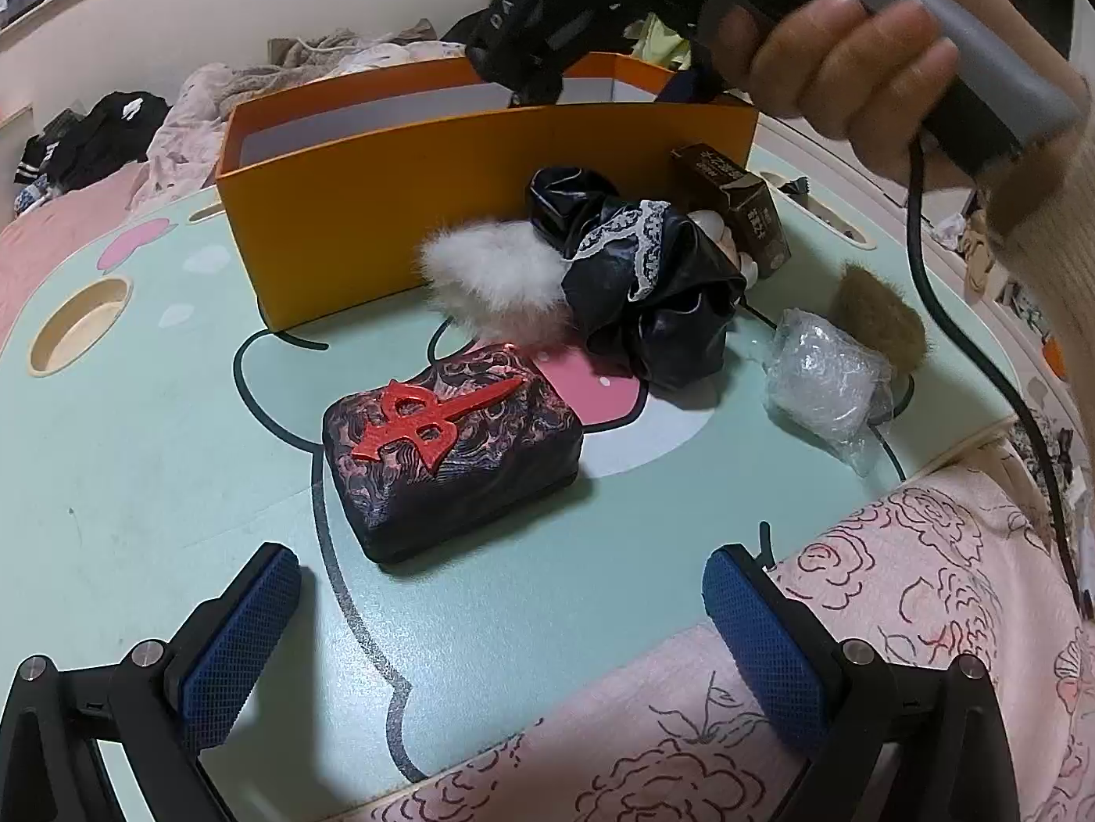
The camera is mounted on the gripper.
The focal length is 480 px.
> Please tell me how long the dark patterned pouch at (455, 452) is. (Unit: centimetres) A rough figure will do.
6 centimetres
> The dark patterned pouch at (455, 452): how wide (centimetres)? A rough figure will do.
4 centimetres
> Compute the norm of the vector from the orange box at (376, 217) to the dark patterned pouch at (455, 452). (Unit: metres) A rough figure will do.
0.10 metres
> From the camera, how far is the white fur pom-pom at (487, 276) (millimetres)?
162 millimetres
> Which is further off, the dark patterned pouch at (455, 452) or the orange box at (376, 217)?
The orange box
